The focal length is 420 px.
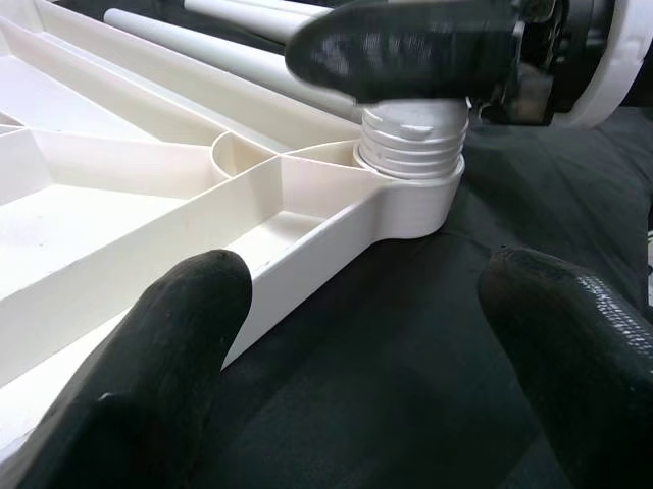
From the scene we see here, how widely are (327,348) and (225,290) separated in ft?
0.308

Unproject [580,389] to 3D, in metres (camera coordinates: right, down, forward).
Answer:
(0.039, 0.023, 0.064)

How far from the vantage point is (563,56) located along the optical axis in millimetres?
127

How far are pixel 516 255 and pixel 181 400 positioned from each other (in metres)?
0.071

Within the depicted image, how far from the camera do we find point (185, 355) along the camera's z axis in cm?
6.5

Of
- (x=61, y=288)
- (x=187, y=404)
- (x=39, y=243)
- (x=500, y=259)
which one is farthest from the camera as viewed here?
(x=39, y=243)

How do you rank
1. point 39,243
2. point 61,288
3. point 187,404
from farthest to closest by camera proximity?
point 39,243 > point 61,288 > point 187,404

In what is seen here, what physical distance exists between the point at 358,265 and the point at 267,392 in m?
0.075

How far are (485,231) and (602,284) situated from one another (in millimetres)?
162

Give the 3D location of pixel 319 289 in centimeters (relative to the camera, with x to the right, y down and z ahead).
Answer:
(-0.5, 2.1, 18.8)

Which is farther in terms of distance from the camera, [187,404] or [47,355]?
[47,355]

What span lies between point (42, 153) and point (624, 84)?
0.812 feet

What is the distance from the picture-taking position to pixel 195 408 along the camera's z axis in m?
0.067

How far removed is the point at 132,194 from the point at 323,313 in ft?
0.382

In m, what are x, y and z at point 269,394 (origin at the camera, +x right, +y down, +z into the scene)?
(-0.022, 0.055, 0.152)

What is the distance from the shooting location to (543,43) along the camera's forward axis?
0.129 m

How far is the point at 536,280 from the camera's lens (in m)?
0.079

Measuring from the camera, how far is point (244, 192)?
18.4 cm

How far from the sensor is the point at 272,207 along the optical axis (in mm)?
201

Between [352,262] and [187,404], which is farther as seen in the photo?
[352,262]

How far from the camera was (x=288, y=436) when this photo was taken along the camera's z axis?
142 millimetres

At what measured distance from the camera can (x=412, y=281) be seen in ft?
0.649
